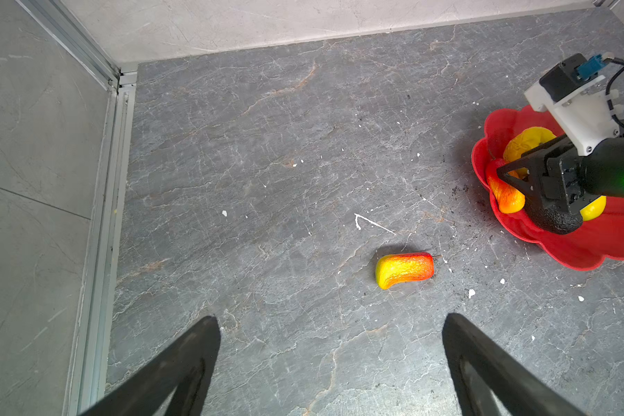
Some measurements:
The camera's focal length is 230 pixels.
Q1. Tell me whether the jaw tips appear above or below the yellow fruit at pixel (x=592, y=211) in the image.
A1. below

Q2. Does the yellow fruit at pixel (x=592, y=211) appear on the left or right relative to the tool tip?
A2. right

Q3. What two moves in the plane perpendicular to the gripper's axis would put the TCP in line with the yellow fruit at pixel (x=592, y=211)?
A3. right by 0.359 meters, down by 0.068 meters

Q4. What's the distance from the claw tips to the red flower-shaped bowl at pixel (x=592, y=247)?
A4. about 0.430 meters

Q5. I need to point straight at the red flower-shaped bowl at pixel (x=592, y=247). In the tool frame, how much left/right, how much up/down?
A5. right by 0.366 meters, down by 0.113 meters

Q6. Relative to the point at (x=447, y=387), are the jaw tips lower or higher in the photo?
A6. higher

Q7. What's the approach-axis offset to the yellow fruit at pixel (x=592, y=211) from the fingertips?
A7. about 0.211 meters

